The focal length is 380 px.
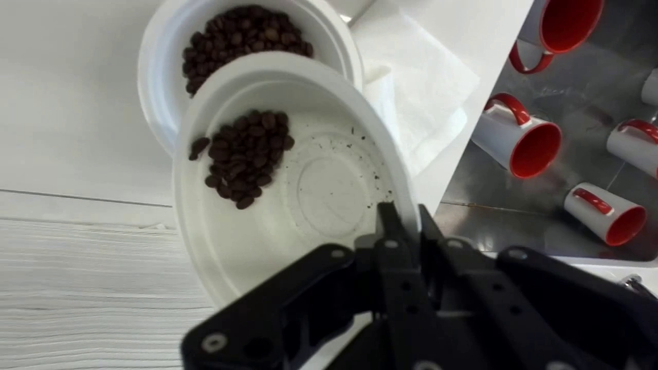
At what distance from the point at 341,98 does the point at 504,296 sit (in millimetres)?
96

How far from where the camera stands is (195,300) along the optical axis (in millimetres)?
296

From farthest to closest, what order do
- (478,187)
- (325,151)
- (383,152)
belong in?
(478,187)
(325,151)
(383,152)

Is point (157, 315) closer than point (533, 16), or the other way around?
point (157, 315)

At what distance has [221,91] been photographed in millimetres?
185

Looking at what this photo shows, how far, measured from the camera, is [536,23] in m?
0.442

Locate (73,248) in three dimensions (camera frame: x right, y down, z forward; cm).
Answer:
(-21.0, 5.0, 30.6)

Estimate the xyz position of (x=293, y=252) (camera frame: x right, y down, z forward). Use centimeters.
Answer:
(-2.3, 4.0, 22.8)

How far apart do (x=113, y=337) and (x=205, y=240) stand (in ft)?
0.346

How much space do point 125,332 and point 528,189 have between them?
0.722 m

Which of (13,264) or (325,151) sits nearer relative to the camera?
(325,151)

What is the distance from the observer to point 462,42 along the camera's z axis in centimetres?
35.5

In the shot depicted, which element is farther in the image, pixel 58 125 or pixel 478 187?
pixel 478 187

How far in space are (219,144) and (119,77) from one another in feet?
0.465

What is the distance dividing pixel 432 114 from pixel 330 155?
0.187 metres

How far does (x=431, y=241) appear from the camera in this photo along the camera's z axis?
5.32 inches

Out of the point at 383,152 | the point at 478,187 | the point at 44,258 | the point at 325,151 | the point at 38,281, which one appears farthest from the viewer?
the point at 478,187

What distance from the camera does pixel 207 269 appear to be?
21.5 centimetres

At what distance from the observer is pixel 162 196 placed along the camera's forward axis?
0.340 meters

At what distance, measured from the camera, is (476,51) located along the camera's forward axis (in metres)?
0.364

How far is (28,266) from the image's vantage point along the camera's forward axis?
27.7cm

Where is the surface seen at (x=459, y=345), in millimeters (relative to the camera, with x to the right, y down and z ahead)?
(29, 36, 85)

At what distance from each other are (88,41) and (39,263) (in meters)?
0.168
